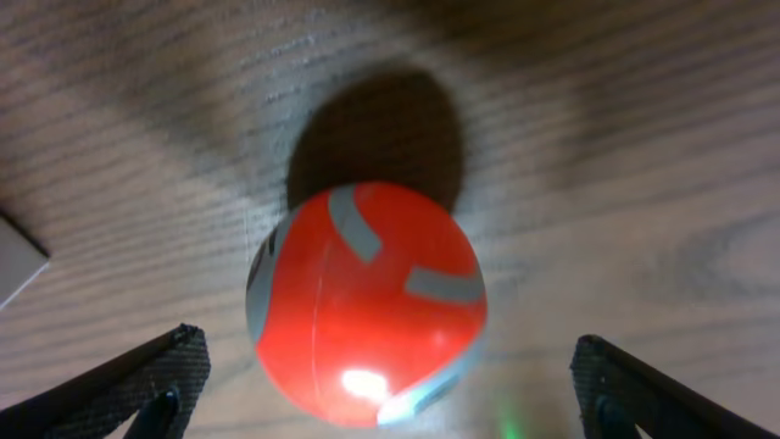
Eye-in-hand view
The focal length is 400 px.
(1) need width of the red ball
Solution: roughly 5.5 cm
